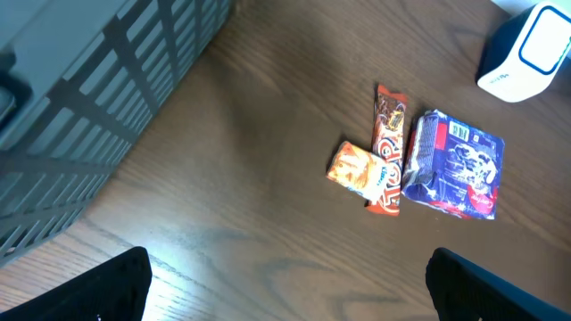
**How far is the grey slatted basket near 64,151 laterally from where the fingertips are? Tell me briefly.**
Measured left/right from the fingertips, the grey slatted basket near 64,151 sits 13.6 centimetres left.

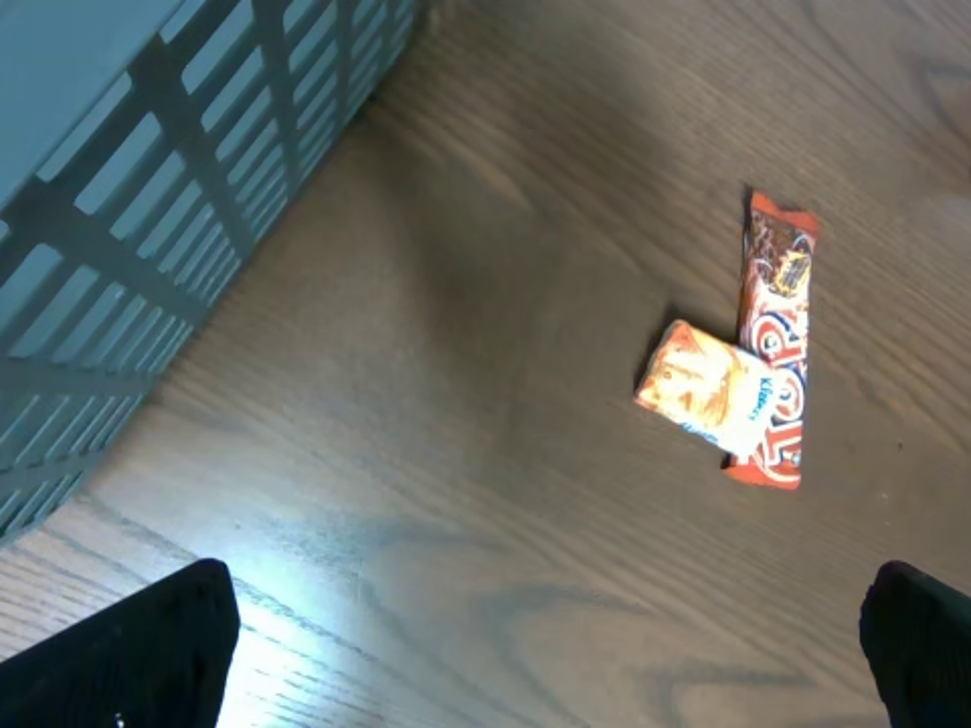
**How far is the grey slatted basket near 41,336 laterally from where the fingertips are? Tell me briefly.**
Measured left/right from the fingertips, the grey slatted basket near 41,336 sits 13.5 centimetres left.

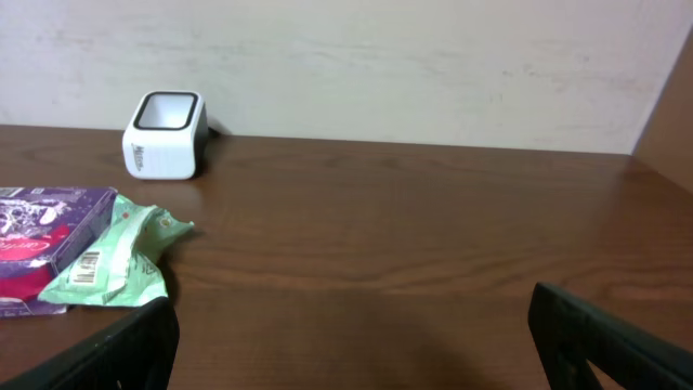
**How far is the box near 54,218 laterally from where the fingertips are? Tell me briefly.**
Measured left/right from the fingertips, the box near 54,218 sits 24.4 centimetres left.

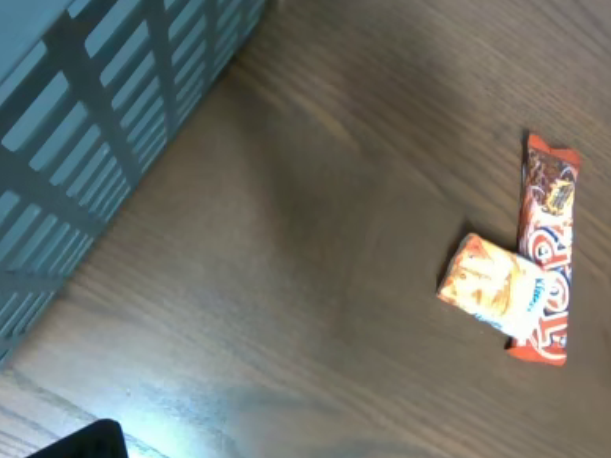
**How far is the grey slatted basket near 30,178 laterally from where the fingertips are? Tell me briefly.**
Measured left/right from the fingertips, the grey slatted basket near 30,178 sits 12.0 centimetres left.

